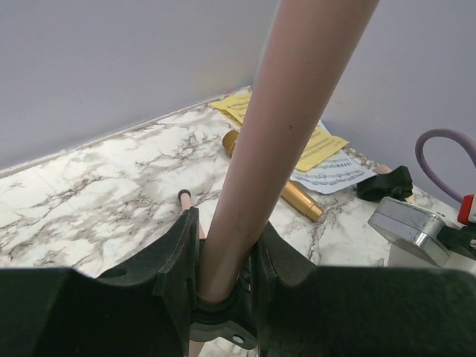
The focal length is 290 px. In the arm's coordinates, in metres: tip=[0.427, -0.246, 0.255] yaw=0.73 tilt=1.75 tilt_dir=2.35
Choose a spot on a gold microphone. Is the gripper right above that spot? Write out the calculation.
Gold microphone: at (293, 195)
Spot straight below the gripper: below the image
Gap right in the image ≈ 0.154 m
Gap up in the image ≈ 0.277 m
Image right, in the arm's axes = (cos(yaw), sin(yaw)) = (cos(0.73), sin(0.73)) = (0.745, 0.667)
Image up, in the arm's axes = (-sin(yaw), cos(yaw)) = (-0.667, 0.745)
Move = gap right × image right + gap up × image up = 0.154 × (0.745, 0.667) + 0.277 × (-0.667, 0.745) = (-0.070, 0.309) m
New position = tip + move = (0.427, -0.246) + (-0.070, 0.309) = (0.357, 0.063) m
Length of the move = √((-0.070)² + 0.309²) = 0.317 m
Lined up (within 0.02 m)? 0.317 ≥ 0.02, so no
